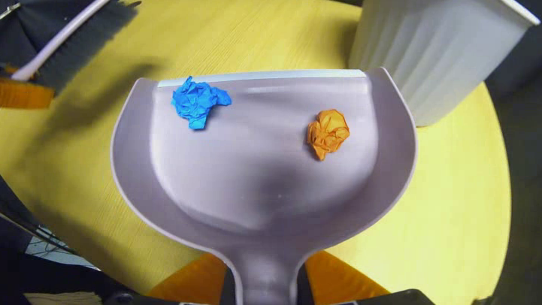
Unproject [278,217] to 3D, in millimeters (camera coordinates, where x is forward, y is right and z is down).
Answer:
(154, 5, 49)

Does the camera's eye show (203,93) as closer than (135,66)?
Yes

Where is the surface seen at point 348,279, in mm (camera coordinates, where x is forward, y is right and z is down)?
(92, 36, 66)

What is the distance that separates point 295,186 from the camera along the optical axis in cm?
16.2

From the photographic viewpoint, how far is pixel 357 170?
0.16 meters

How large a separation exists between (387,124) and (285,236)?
11.5 centimetres

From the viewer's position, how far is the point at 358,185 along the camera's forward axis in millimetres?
160

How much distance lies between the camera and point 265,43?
27.0 centimetres

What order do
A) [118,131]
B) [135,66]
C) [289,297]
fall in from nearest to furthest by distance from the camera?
[289,297] → [118,131] → [135,66]

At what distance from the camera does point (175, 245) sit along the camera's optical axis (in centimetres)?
17.4

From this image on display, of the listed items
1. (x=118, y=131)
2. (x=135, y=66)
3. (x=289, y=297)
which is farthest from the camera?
(x=135, y=66)

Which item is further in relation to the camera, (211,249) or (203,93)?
(203,93)

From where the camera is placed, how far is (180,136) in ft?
0.57

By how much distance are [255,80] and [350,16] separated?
262 mm

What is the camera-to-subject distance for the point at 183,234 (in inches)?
4.82

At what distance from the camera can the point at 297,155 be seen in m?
0.17

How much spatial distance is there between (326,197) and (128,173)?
0.438ft

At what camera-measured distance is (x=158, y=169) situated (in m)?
0.17

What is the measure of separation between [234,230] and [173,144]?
0.09m

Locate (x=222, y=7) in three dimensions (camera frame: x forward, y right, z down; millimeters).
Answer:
(323, -79, -269)

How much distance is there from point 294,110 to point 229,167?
6.8cm

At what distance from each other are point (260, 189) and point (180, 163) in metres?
0.06
